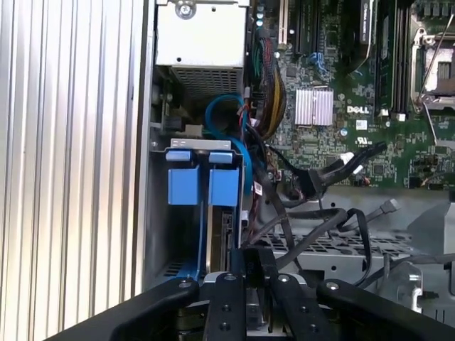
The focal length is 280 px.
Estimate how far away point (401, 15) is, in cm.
32.5
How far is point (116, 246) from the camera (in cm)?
36.5
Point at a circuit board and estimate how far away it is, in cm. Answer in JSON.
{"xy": [413, 158], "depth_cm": 33.3}
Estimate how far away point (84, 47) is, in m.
0.37
